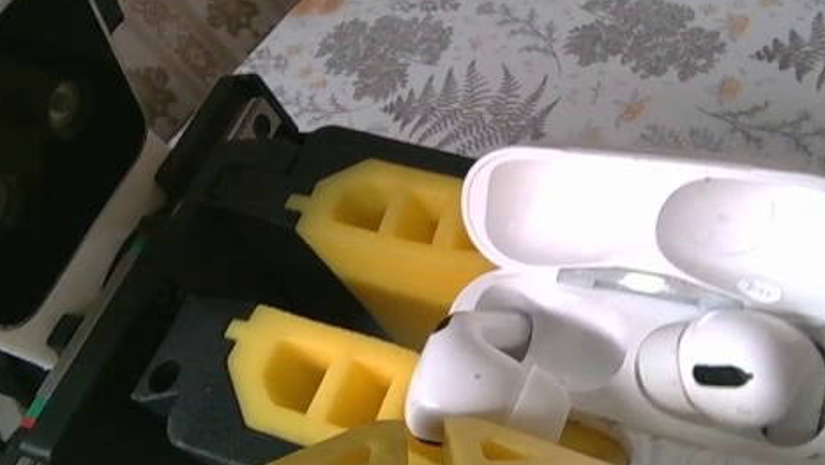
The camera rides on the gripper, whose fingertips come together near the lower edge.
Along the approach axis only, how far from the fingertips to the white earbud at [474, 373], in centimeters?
That'd be 0.6 cm.
